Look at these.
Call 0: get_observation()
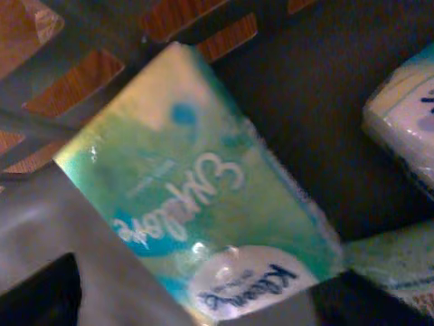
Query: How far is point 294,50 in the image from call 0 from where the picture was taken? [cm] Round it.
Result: 10cm
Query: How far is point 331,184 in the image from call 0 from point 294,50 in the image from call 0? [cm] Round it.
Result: 5cm
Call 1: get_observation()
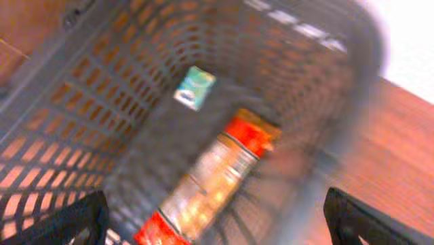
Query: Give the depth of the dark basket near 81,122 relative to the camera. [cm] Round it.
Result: 29cm
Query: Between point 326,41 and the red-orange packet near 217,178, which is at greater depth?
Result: The red-orange packet near 217,178
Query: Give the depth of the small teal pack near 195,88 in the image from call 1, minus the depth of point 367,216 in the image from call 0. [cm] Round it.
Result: 32cm
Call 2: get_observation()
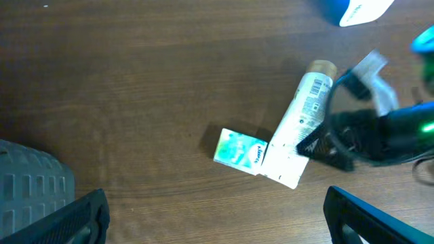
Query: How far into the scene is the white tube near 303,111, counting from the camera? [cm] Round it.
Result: 35cm
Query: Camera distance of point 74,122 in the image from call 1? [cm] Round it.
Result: 28cm
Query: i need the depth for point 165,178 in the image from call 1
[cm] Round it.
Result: 41cm
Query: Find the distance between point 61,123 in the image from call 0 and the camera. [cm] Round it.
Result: 9cm
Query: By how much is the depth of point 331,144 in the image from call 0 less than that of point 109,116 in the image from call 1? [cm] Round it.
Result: 23cm
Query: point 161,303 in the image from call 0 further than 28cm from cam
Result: No
